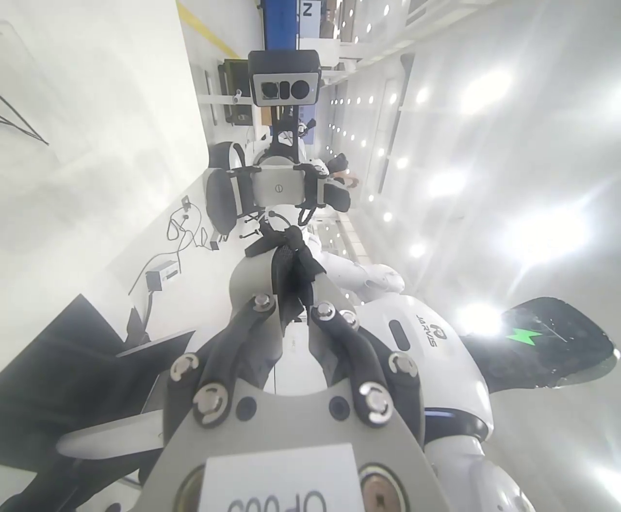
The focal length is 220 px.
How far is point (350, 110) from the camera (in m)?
6.55
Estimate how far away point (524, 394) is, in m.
3.15
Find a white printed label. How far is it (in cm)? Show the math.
Location: (318, 479)
Endpoints: (204, 477), (358, 477)
Size in the image = 358 - 204 = 154 px
Physical size ≈ 3.3 cm
Depth = focal length · physical size / size in the image = 220 · 3.3 / 154 = 4.7 cm
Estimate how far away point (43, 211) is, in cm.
22.3
